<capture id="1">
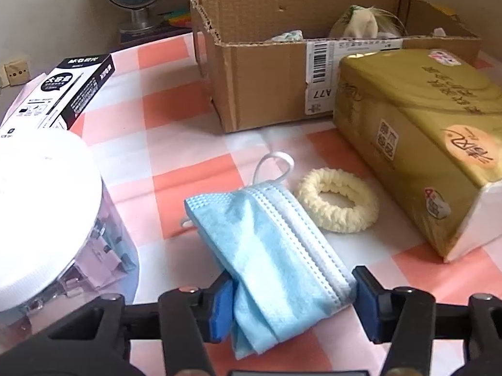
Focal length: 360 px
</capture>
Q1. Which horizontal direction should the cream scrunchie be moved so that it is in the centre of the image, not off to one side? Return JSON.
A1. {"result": "left"}

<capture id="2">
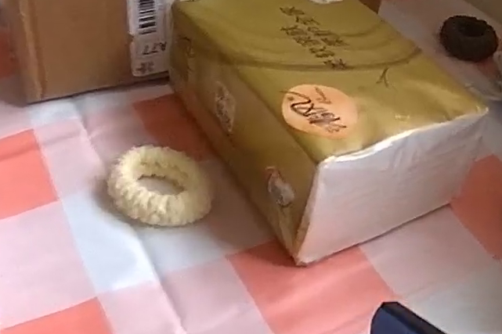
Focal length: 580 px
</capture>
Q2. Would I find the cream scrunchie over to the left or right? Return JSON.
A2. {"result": "left"}

